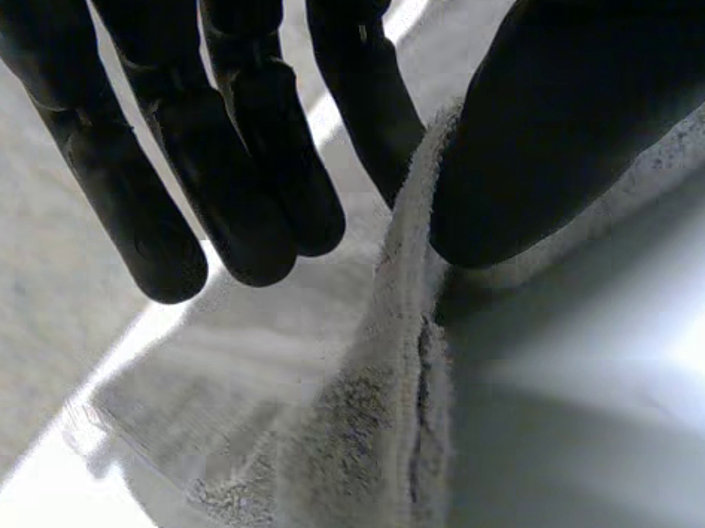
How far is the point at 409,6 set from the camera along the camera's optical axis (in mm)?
713

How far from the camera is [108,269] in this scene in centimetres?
56.5

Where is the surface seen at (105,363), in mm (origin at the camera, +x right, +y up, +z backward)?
(-237, -95, -545)

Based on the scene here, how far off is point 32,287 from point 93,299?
5.5 cm

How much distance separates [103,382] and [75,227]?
0.16 meters

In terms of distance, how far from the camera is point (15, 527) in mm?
396

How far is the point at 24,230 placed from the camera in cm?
52.6

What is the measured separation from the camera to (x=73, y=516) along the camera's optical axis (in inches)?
13.26

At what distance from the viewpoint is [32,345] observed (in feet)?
1.73

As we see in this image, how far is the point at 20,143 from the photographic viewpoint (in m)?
0.53

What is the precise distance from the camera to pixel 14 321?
519mm

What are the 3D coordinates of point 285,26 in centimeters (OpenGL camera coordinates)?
(-7.7, 27.1, -67.6)

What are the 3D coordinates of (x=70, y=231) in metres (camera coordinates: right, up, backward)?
(-0.269, 0.031, -0.548)

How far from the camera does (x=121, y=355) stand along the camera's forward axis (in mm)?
524
